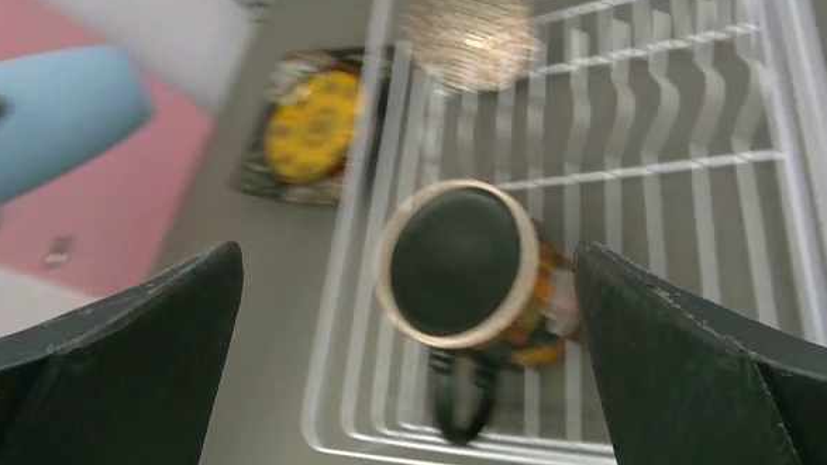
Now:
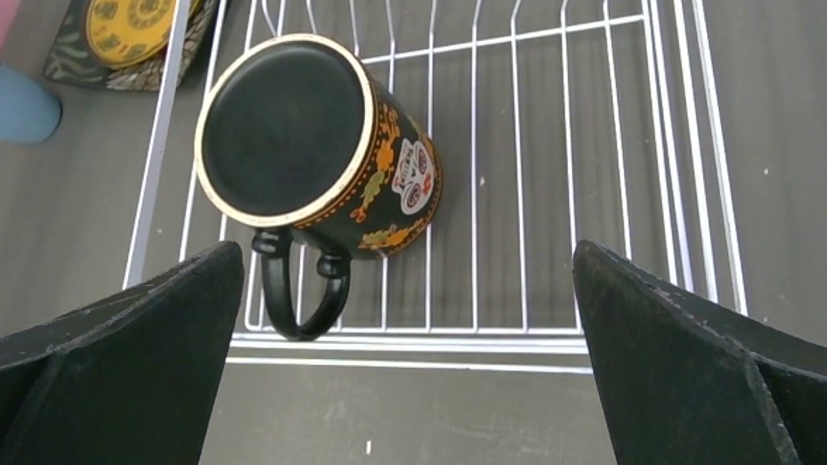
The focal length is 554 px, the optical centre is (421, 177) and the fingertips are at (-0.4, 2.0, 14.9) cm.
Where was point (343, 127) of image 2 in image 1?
[503, 263]
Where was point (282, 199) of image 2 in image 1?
[452, 322]
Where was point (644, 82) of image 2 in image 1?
[780, 214]
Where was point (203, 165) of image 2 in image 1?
[390, 291]
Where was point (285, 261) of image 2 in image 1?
[451, 375]
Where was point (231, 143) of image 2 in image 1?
[411, 272]
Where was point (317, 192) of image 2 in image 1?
[481, 318]
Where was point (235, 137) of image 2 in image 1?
[415, 267]
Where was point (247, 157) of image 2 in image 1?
[423, 284]
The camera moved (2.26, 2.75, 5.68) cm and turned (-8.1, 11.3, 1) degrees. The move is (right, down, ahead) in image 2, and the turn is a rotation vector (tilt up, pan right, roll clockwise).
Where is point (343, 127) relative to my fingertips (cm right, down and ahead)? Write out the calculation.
In image 1: (503, 263)
Lens distortion: small
With the camera's turn undone = (503, 263) rotated by (8.1, -11.3, -1) degrees = (393, 183)
Parallax in y = 183 - 127 = 56 px
Pixels from centre = 183 - 177 = 6 px
Depth = (focal length × move down - pixels from centre × move ahead) / parallax = (554 × 2.75 - 6 × 5.68) / 56 = (1523.5 - 34.08) / 56 = 1489.42 / 56 = 26.6 cm
Right of the camera = (x - centre x) × depth / focal length = (343 - 421) × 26.6 / 554 = -3.7 cm
Down from the camera = (y - centre y) × depth / focal length = (127 - 177) × 26.6 / 554 = -2.4 cm
From the fingertips = (right, down, depth) - fingertips = (-3.7, -2.4, 26.6) - (-0.4, 2.0, 14.9) = (-3.3, -4.4, 11.7) cm
Between the fingers? no
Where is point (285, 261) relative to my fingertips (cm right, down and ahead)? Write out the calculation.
In image 1: (451, 375)
Lens distortion: small
With the camera's turn undone = (451, 375) rotated by (8.1, -11.3, -1) degrees = (345, 292)
Parallax in x = 345 - 285 = 60 px
Pixels from centre = 345 - 421 = -76 px
Depth = (focal length × move right - pixels from centre × move ahead) / parallax = (554 × 2.26 - (-76) × 5.68) / 60 = (1252.04 - (-431.68)) / 60 = 1683.72 / 60 = 28.1 cm
Right of the camera = (x - centre x) × depth / focal length = (285 - 421) × 28.1 / 554 = -6.9 cm
Down from the camera = (y - centre y) × depth / focal length = (261 - 177) × 28.1 / 554 = 4.3 cm
From the fingertips = (right, down, depth) - fingertips = (-6.9, 4.3, 28.1) - (-0.4, 2.0, 14.9) = (-6.5, 2.3, 13.2) cm
Between the fingers? no
